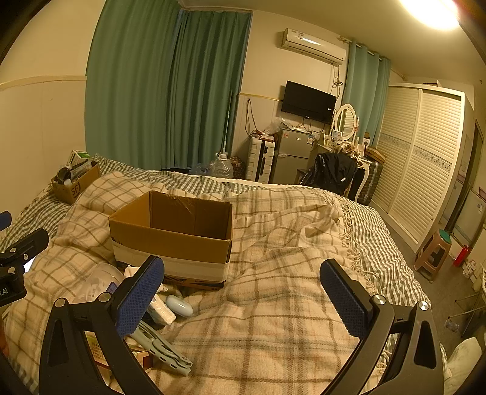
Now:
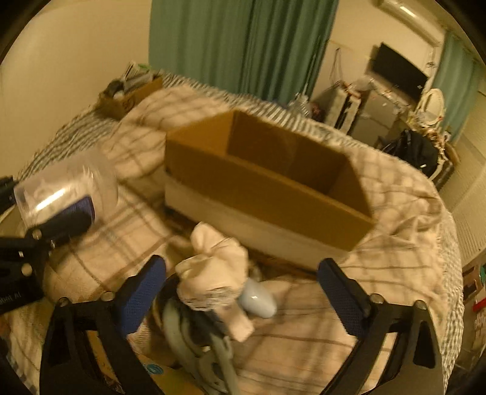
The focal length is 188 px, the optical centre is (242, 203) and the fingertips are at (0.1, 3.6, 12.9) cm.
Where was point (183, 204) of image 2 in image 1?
[126, 257]
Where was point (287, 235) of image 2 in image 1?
[189, 263]
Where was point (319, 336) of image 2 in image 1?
[215, 315]
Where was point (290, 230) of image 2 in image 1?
[190, 260]
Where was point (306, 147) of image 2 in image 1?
[201, 206]
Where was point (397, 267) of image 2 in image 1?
[283, 266]
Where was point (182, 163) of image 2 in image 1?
[120, 232]
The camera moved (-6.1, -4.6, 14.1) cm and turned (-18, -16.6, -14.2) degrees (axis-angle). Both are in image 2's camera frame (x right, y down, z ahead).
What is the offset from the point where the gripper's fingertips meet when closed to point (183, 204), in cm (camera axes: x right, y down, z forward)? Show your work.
Same point in image 1: (126, 257)
Lens distortion: too large to triangulate
Depth ≈ 19.6 cm
Right of the camera ≈ -6.4 cm
Down from the camera ≈ 0.1 cm
Offset = (right, down, depth) - fingertips = (-6.4, 0.1, 19.6) - (0.1, 3.6, 12.9) = (-6.5, -3.5, 6.7) cm
Would the fingertips close on that exact spot? no
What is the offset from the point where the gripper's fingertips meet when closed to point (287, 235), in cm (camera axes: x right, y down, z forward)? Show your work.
Same point in image 1: (189, 263)
Lens distortion: too large to triangulate
Depth ≈ 17.4 cm
Right of the camera = (x - centre x) · depth / focal length = (287 - 242) · 17.4 / 188 = 4.2 cm
Down from the camera = (y - centre y) · depth / focal length = (235 - 203) · 17.4 / 188 = 3.0 cm
Offset = (right, down, depth) - fingertips = (4.2, 3.0, 17.4) - (0.1, 3.6, 12.9) = (4.1, -0.6, 4.5) cm
Would the fingertips close on that exact spot? no
